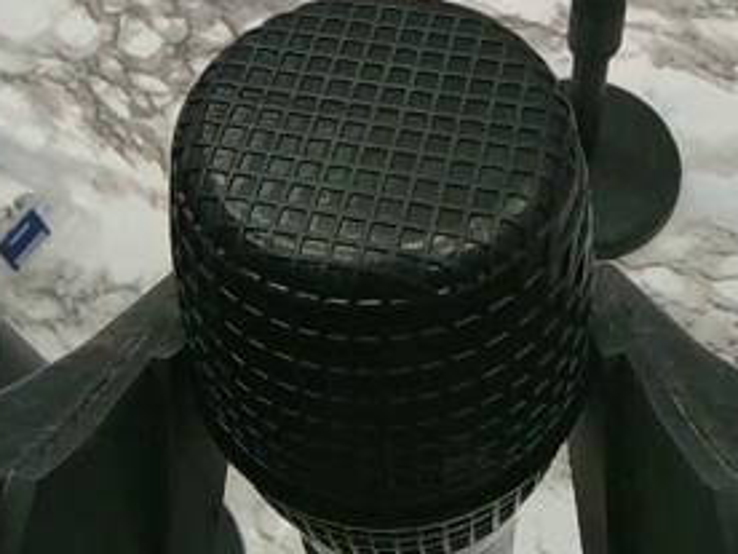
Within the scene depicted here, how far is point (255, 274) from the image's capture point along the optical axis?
88mm

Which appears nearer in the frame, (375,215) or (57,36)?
(375,215)

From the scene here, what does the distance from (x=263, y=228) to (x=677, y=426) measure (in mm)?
38

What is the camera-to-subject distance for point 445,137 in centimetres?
9.1

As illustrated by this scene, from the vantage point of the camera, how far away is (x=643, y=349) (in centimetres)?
10.5

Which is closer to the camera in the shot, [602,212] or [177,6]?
[602,212]

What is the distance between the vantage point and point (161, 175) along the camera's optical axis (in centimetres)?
58.4

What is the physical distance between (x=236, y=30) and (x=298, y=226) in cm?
56.4

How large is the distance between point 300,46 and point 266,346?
0.028 m

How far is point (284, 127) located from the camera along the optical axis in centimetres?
9.3

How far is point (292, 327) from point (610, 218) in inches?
18.15

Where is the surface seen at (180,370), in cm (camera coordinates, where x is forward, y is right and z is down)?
(11.3, -1.9, 0.9)

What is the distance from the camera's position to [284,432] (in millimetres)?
102

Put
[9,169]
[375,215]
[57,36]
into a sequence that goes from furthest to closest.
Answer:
[57,36]
[9,169]
[375,215]

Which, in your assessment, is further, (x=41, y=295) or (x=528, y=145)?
(x=41, y=295)

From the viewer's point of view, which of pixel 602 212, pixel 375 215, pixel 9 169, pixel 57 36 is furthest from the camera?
pixel 57 36

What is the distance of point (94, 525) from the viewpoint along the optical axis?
8.6 centimetres

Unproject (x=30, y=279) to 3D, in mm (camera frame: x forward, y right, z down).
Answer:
(563, -175, 0)

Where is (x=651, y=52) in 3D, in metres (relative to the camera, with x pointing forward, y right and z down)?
(0.593, 0.164, -0.131)

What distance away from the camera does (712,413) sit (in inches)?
3.51

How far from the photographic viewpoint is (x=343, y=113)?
0.304ft
